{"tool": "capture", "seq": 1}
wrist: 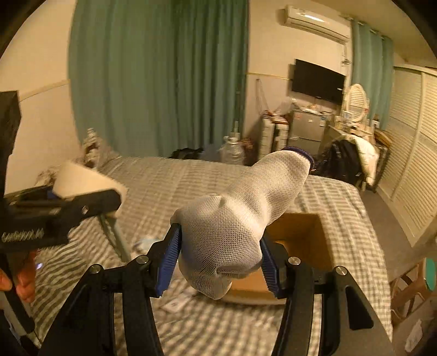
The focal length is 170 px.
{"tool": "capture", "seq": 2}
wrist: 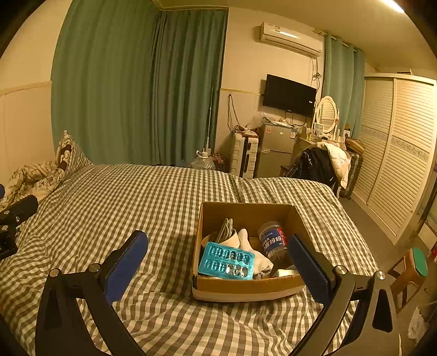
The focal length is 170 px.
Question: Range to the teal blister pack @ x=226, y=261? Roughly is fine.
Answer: 29 cm

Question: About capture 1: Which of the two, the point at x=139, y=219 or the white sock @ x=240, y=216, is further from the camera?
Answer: the point at x=139, y=219

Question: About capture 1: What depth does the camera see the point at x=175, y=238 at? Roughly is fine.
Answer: 10 cm

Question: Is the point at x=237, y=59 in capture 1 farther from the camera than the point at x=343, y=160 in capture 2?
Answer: yes

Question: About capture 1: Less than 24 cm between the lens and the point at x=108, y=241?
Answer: no

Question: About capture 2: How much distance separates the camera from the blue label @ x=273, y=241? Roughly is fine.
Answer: 34 cm

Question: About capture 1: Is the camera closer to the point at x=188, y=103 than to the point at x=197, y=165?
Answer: no

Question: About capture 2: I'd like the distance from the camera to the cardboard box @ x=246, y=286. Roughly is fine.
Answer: 22 cm

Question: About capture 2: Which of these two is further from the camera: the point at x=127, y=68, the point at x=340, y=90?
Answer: the point at x=340, y=90

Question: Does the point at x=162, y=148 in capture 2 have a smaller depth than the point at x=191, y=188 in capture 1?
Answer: no

